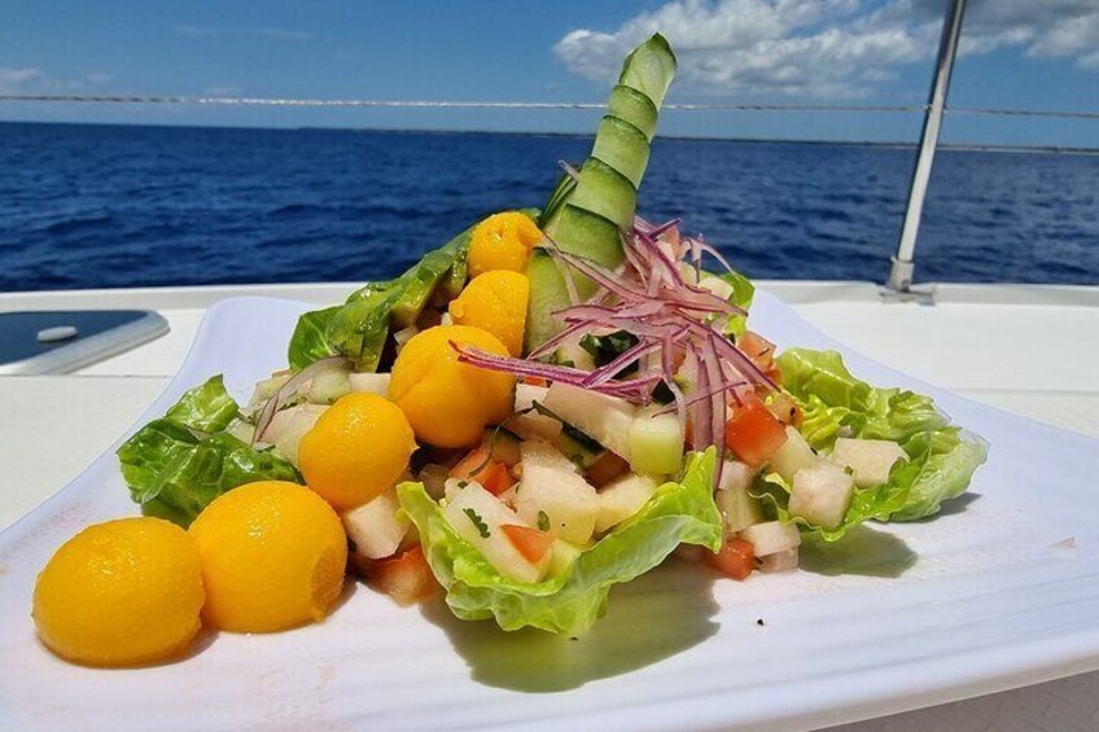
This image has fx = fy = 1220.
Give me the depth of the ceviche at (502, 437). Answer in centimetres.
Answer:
27.1 centimetres
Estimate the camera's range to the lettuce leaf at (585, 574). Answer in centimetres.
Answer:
23.2 centimetres
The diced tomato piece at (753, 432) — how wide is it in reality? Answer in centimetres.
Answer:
1.4 centimetres
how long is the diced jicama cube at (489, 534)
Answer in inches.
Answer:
1.0 inches
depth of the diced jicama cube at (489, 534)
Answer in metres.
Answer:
0.245 metres
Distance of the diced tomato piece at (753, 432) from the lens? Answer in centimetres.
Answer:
28.2 centimetres
